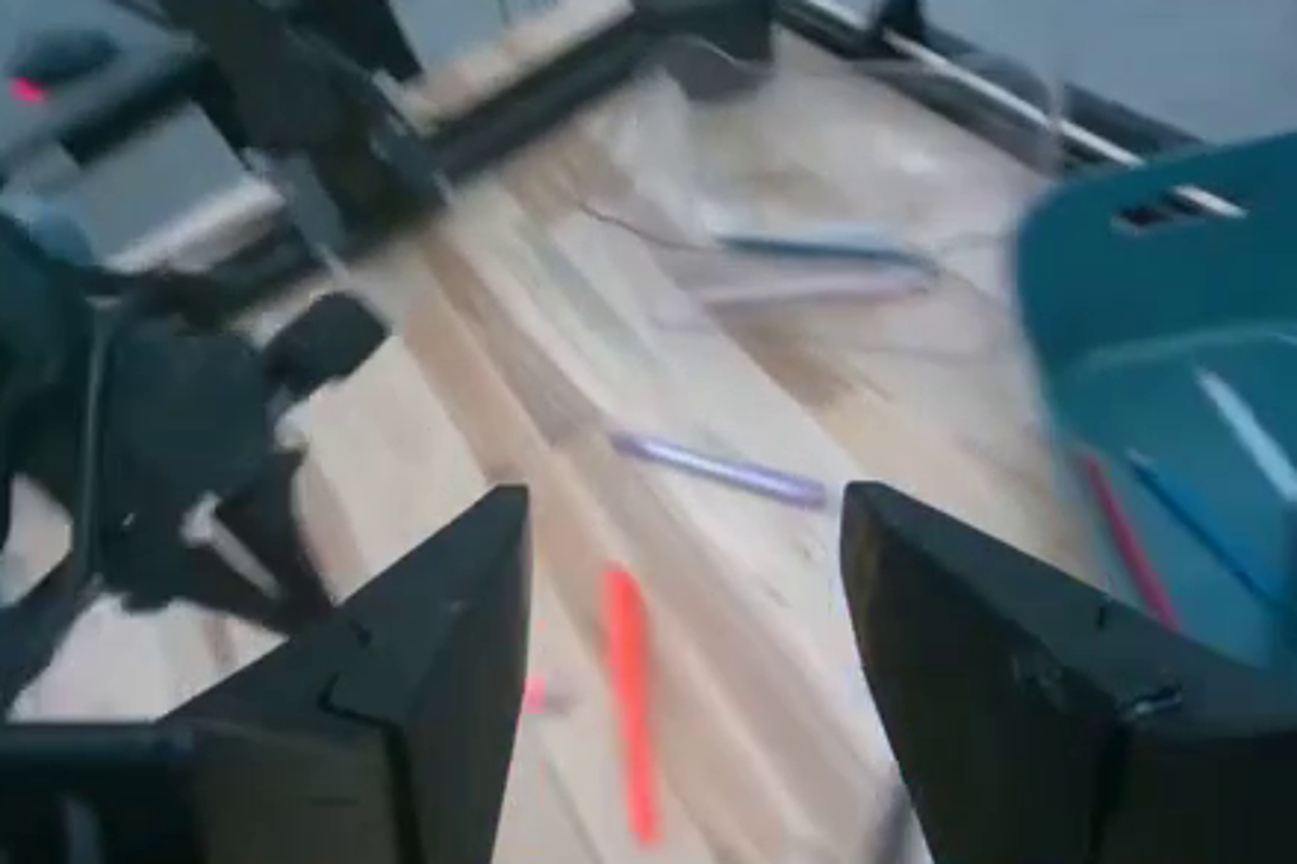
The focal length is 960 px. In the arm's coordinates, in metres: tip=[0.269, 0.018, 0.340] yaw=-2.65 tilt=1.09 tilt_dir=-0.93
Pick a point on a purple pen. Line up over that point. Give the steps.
Purple pen: at (779, 485)
Where the gripper would land: below the picture
Gap right in the picture: about -0.008 m
Gap up in the picture: about 0.228 m
Picture right, in the arm's axes = (cos(yaw), sin(yaw)) = (cos(-2.65), sin(-2.65)) = (-0.882, -0.472)
Picture up, in the arm's axes = (-sin(yaw), cos(yaw)) = (0.472, -0.882)
Move = gap right * picture right + gap up * picture up = -0.008 * (-0.882, -0.472) + 0.228 * (0.472, -0.882) = (0.115, -0.197) m
New position = tip + move = (0.269, 0.018) + (0.115, -0.197) = (0.384, -0.179) m
Distance to move = sqrt(0.115^2 + (-0.197)^2) = 0.228 m
Already lined up (within 0.02 m)? 0.228 >= 0.02, so no
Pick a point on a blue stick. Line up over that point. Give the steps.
Blue stick: at (1171, 496)
Where the gripper would land: below the picture
Gap right in the picture: about 0.174 m
Gap up in the picture: about 0.186 m
Picture right, in the arm's axes = (cos(yaw), sin(yaw)) = (cos(-2.65), sin(-2.65)) = (-0.882, -0.472)
Picture up, in the arm's axes = (-sin(yaw), cos(yaw)) = (0.472, -0.882)
Move = gap right * picture right + gap up * picture up = 0.174 * (-0.882, -0.472) + 0.186 * (0.472, -0.882) = (-0.066, -0.246) m
New position = tip + move = (0.269, 0.018) + (-0.066, -0.246) = (0.203, -0.228) m
Distance to move = sqrt((-0.066)^2 + (-0.246)^2) = 0.255 m
Already lined up (within 0.02 m)? 0.255 >= 0.02, so no
